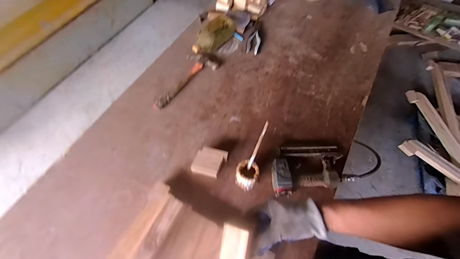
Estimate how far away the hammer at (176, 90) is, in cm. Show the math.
Edges: (152, 105), (218, 58)
Real size across the view ≈ 31.2 cm
Apparent size = √((218 − 152)² + (105 − 58)²) = 81 px
Focal length ≈ 220 px
Distance from the camera = focal length × real size / apparent size = 220 × 31.2 / 81 = 84.7 cm
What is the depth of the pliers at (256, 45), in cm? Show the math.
Edges: (255, 31), (248, 52)
Real size across the view ≈ 9.3 cm
Apparent size = √((255 − 248)² + (52 − 31)²) = 22 px
Distance from the camera = focal length × real size / apparent size = 220 × 9.3 / 22 = 93.0 cm
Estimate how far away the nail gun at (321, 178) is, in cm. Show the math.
Edges: (271, 176), (339, 176)
Real size across the view ≈ 21.7 cm
Apparent size = 339 − 271 = 68 px
Distance from the camera = focal length × real size / apparent size = 220 × 21.7 / 68 = 70.2 cm
